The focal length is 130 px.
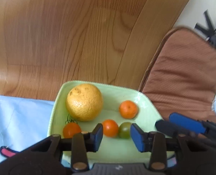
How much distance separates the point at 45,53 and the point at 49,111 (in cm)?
11.9

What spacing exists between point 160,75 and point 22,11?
1.123 ft

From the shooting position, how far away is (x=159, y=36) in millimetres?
266

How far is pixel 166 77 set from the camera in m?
0.318

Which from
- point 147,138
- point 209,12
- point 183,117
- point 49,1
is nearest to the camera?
point 147,138

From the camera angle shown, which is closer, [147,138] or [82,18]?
[147,138]

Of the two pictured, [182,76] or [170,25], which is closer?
[170,25]

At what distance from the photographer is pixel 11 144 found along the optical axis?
14.5 cm

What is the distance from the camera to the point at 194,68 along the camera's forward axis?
31.1cm

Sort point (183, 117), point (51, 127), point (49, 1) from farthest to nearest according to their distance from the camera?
point (49, 1) → point (183, 117) → point (51, 127)

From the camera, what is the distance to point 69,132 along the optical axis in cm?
17.3

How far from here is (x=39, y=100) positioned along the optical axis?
25.1 cm

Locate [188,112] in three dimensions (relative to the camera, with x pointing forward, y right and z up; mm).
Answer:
(338, 238, -72)

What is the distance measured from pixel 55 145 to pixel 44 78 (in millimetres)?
233

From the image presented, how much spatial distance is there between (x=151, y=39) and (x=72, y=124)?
0.236 meters

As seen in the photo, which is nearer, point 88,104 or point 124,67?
point 88,104

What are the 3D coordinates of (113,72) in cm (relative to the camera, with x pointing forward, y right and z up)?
(31.0, 1.4, 3.4)

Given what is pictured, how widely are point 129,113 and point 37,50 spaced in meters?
0.231

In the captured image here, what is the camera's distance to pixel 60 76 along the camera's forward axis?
0.934 feet

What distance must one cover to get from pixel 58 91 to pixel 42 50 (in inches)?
3.86

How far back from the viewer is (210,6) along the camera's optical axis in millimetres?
228

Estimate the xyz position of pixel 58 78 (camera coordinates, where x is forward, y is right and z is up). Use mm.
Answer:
(284, -111, 22)

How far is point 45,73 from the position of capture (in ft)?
0.898
